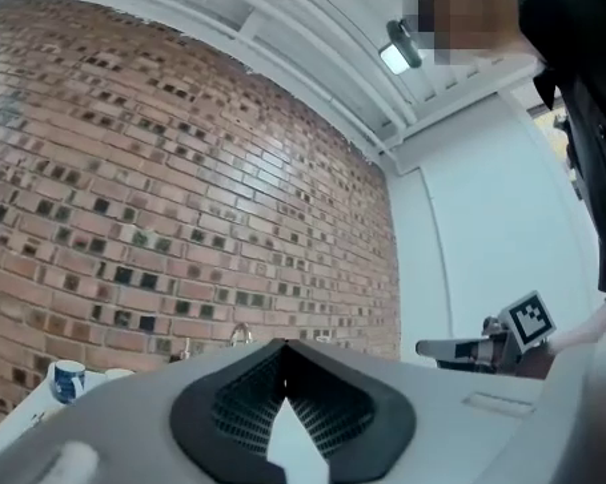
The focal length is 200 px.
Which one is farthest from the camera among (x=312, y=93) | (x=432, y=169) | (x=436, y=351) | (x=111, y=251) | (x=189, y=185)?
(x=432, y=169)

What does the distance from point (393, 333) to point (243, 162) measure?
1.490 m

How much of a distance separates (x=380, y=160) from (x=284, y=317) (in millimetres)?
1902

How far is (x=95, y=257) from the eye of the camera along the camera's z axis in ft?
1.306

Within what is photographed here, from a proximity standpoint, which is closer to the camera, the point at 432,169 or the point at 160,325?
the point at 160,325

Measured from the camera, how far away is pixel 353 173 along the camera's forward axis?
1.484m

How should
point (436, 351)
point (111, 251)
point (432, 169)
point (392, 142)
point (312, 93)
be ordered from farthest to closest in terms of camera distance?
point (392, 142), point (432, 169), point (312, 93), point (111, 251), point (436, 351)

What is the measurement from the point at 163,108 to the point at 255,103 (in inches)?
20.71

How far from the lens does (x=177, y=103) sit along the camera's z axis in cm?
66.4

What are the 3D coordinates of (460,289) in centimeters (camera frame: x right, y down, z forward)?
(109.1, 32.6, 120.4)

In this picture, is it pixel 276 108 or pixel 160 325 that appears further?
pixel 276 108

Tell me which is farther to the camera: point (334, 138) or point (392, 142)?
point (392, 142)

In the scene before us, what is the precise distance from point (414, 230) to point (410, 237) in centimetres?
6.5

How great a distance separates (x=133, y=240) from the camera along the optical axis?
1.595 ft

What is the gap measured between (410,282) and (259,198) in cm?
133.7

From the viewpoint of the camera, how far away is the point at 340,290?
41.68 inches

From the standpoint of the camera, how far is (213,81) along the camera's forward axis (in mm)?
815

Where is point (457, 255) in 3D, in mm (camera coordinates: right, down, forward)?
(1113, 102, 1276)

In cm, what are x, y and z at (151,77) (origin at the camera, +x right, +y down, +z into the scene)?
(-66.0, -74.6, 58.8)

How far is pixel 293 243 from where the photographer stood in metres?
0.916

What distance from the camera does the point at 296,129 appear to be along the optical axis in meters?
1.149

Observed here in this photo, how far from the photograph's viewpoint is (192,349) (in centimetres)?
53.1

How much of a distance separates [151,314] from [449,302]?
1650mm
